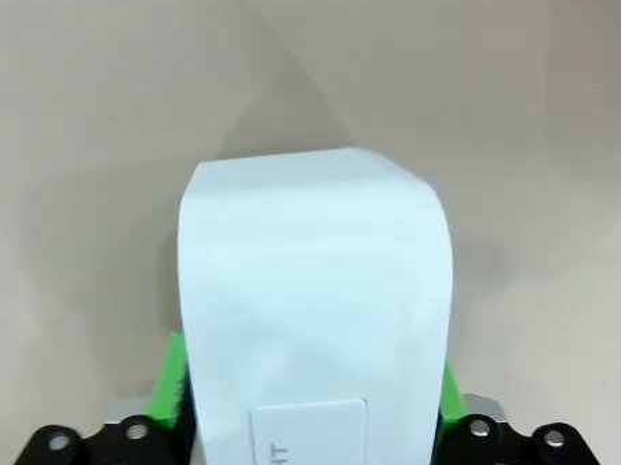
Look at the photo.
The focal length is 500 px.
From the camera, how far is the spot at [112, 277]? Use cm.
Estimated at 15 centimeters.
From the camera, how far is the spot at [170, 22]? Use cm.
Estimated at 13 centimeters.
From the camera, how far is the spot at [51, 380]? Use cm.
Estimated at 15 centimeters.
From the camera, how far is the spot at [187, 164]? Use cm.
Estimated at 14 centimeters.
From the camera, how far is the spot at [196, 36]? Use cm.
Estimated at 13 centimeters.
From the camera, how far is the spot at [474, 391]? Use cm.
Estimated at 18 centimeters.
